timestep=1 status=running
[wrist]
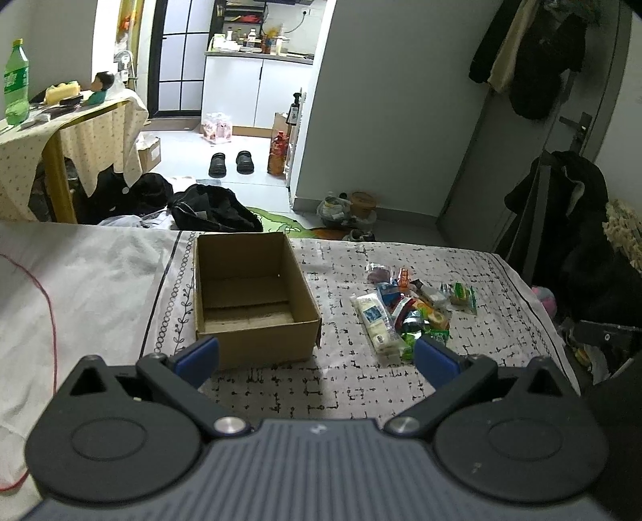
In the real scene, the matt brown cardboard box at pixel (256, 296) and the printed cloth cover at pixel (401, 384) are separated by one foot, point to point.
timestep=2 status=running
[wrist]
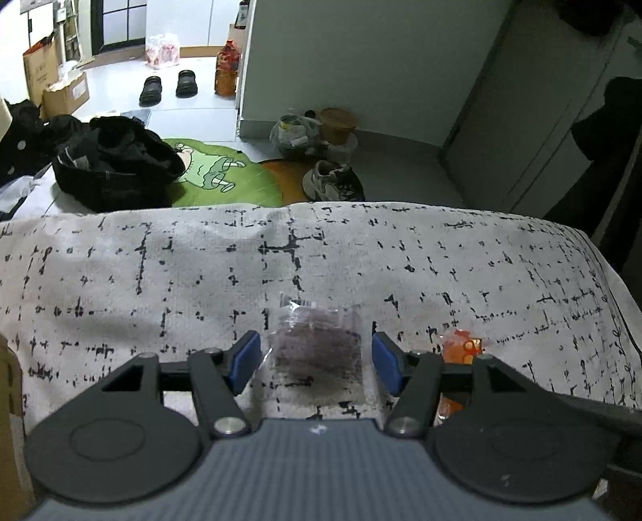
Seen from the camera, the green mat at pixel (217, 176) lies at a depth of three feet.
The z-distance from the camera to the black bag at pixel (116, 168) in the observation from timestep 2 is two feet.
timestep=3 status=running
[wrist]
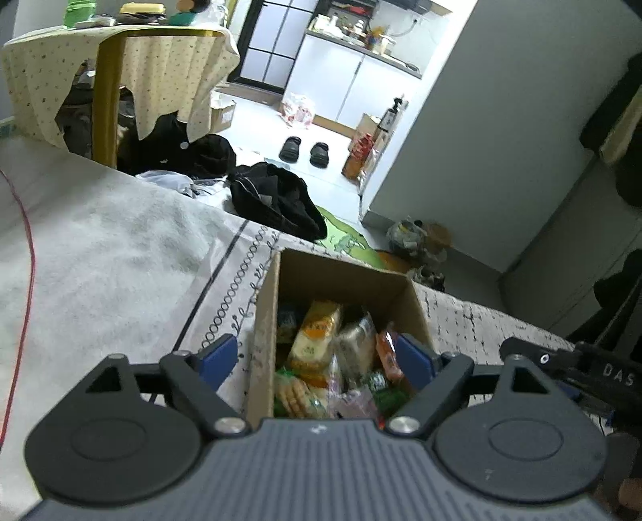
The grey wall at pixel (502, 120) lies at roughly three feet from the camera.
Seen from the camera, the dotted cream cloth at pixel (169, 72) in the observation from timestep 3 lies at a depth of two feet.
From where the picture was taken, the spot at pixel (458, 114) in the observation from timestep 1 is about four feet away.
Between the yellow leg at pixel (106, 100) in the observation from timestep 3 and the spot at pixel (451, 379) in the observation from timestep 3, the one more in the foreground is the spot at pixel (451, 379) in the observation from timestep 3.
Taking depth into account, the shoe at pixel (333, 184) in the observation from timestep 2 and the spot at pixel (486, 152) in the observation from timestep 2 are two feet apart.
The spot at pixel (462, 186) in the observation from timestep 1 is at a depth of five feet.
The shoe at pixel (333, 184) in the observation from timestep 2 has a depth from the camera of three feet.
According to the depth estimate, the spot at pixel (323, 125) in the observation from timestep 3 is seven feet from the camera.
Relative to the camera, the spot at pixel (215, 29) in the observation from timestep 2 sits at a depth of five feet.
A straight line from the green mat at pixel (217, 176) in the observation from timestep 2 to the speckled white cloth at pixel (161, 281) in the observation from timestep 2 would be three feet long.
